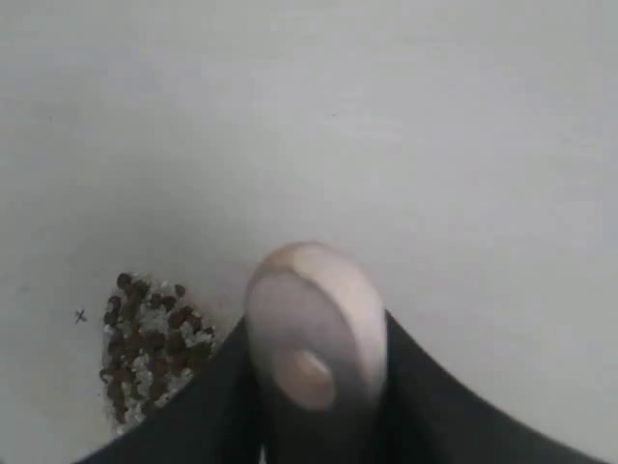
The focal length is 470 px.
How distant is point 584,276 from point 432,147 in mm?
63

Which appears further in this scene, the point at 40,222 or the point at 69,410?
the point at 40,222

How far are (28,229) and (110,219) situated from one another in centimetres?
7.3

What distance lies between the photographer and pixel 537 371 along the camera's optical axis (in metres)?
0.15

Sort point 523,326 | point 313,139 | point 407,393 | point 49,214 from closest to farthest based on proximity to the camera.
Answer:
point 407,393 < point 523,326 < point 313,139 < point 49,214

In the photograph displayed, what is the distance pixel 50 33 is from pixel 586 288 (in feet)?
1.06

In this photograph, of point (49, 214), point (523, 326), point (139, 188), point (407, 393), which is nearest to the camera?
point (407, 393)

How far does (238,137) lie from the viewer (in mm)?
216

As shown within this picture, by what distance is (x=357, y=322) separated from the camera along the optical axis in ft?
0.27

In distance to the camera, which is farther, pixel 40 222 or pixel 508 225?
pixel 40 222

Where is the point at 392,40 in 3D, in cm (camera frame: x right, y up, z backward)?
(3.3, 6.6, -18.3)

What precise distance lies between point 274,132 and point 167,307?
94 mm

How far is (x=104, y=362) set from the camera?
0.24 meters

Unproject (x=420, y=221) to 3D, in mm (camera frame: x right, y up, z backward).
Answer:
(40, -3, -170)

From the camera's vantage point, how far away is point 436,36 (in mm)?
174

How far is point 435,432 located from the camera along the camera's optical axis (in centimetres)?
6.7

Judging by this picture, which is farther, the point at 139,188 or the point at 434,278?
the point at 139,188

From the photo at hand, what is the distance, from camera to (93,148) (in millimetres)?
268

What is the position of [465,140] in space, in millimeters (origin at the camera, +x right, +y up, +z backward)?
(55, 25, -165)

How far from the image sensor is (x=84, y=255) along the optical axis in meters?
0.26

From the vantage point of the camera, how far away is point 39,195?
0.29 metres

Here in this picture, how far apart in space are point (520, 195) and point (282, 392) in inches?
4.24
